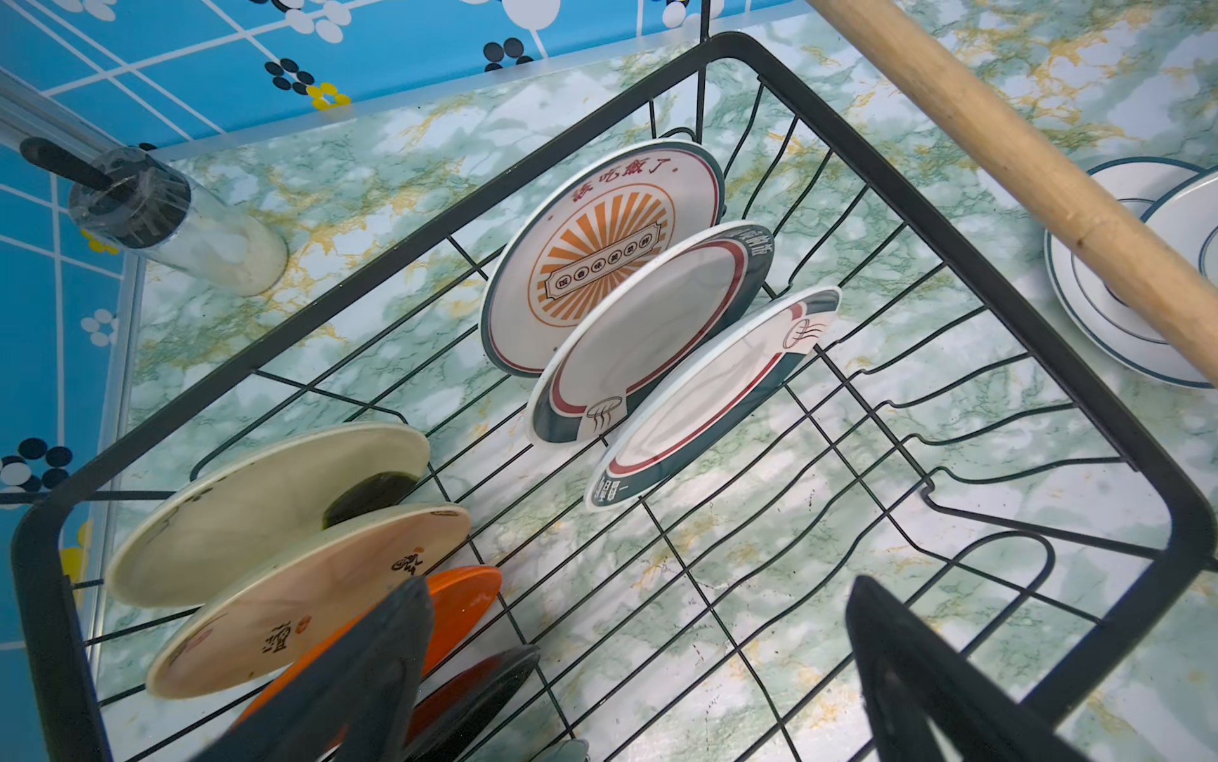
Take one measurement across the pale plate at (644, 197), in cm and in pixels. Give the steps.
Physical size ≈ 15.5 cm
Edges: (482, 339), (703, 148)
Size in pixels = √((703 - 482)² + (339 - 148)²) = 292 px
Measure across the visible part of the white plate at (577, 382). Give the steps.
Physical size ≈ 16.0 cm
Edges: (528, 433), (764, 227)
Size in pixels = √((764 - 528)² + (433 - 227)²) = 313 px
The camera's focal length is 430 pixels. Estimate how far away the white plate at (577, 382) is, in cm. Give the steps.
Distance from the camera = focal length × physical size / size in pixels = 430 × 16.0 / 313 = 22.0 cm
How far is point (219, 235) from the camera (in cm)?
33.6
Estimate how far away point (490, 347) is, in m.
0.24
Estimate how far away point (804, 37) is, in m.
0.42
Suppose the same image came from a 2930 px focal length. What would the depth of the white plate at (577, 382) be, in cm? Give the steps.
Distance from the camera = focal length × physical size / size in pixels = 2930 × 16.0 / 313 = 149.8 cm
